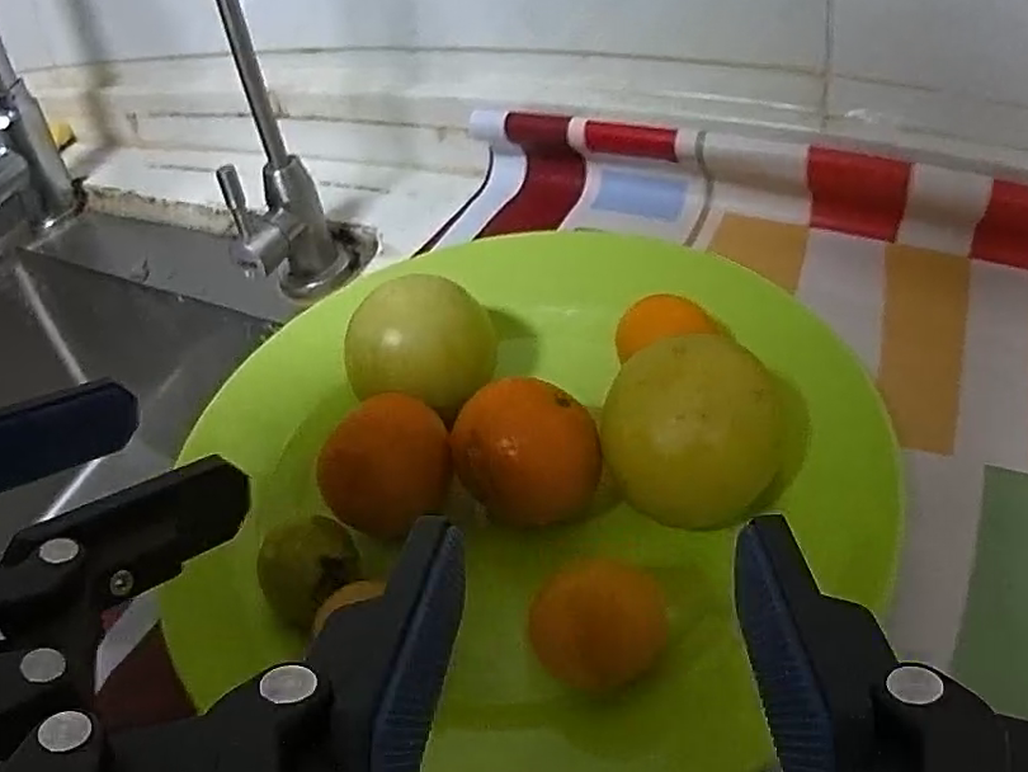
To tow the green tomato seen at column 421, row 337 over to the yellow fruit seen at column 689, row 417, which way should the robot drag it, right or left?
Answer:
right
Reading the image from left to right, which do you come to first, the green tomato seen at column 421, row 337 or the yellow fruit seen at column 689, row 417?
Answer:
the green tomato
